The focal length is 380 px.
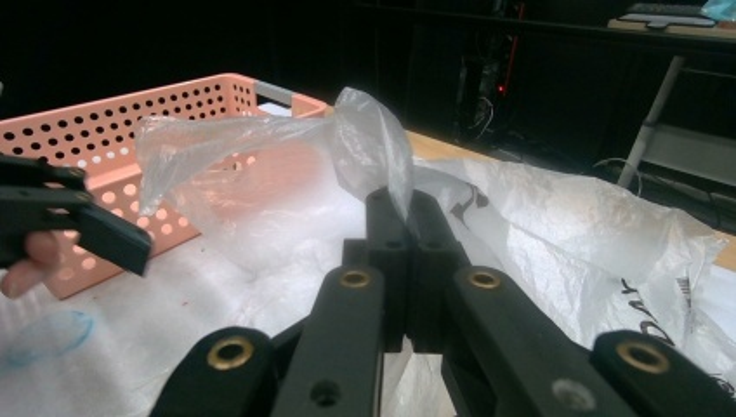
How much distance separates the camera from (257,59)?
4.666 feet

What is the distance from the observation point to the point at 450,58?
1.615 meters

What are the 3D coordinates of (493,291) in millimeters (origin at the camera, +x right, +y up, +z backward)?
(23, -15, -69)

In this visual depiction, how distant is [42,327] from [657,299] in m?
0.412

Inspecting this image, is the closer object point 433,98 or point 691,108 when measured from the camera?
point 691,108

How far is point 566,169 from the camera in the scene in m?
1.667

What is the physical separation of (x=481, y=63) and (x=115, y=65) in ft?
4.791

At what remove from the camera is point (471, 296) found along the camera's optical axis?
0.220 feet

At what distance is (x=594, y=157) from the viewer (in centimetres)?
156.0

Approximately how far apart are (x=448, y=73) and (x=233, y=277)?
1562 millimetres

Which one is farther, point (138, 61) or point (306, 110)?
point (138, 61)

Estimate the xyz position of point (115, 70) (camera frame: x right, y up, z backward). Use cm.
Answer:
(-70.4, 38.5, -104.6)

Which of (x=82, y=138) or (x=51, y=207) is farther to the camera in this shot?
(x=82, y=138)

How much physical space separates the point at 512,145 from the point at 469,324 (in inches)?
76.35

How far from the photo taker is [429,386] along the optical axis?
0.210m

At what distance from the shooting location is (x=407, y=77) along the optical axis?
1596mm

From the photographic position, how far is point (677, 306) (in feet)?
0.754
